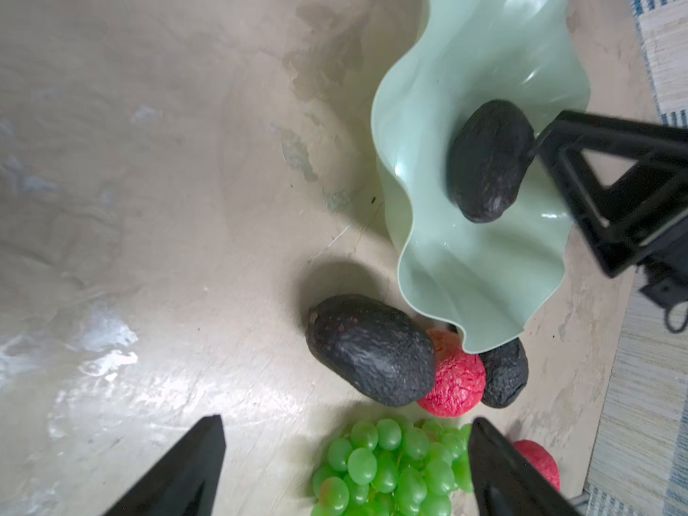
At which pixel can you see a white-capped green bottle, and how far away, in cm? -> I can't spot any white-capped green bottle.
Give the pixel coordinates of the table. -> x=106, y=179
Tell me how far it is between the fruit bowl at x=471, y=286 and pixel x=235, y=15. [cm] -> roughly 22.3cm
